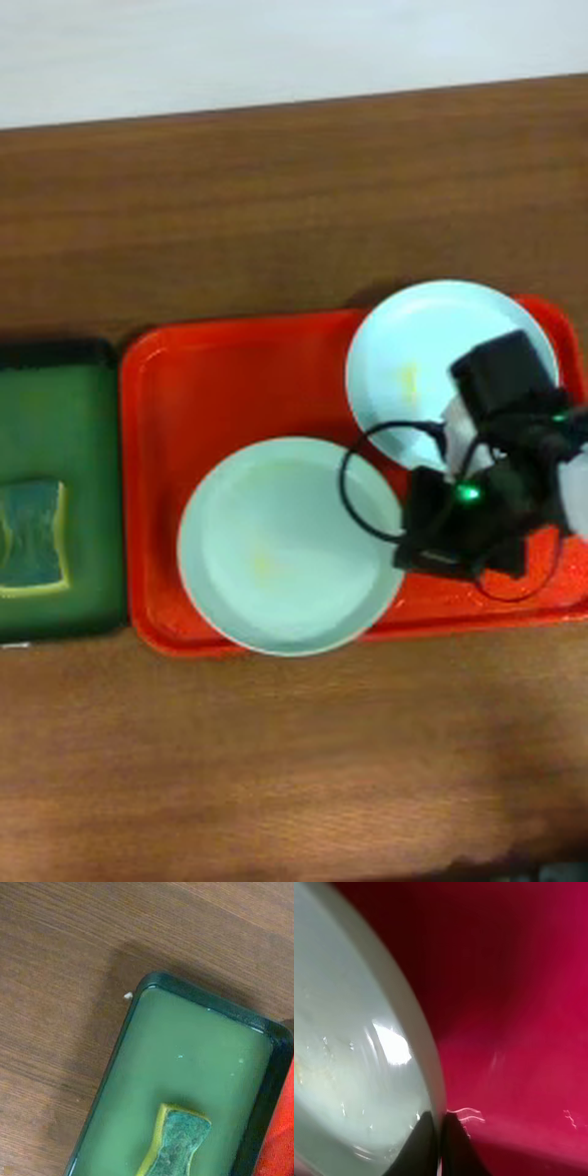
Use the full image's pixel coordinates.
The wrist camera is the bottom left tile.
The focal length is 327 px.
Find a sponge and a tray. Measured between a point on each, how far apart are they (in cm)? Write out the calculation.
Sponge: at (172, 1153), depth ≈ 34.3 cm
Tray: at (116, 1079), depth ≈ 35.9 cm
Offset across the image ≈ 9.8 cm
Depth offset = 35.9 - 34.3 = 1.6 cm
Straight-line distance = √(offset across the image² + depth offset²) = √(9.8² + 1.6²) = 9.9 cm
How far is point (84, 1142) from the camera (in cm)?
35.0
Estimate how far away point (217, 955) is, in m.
0.390
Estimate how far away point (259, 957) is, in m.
0.399
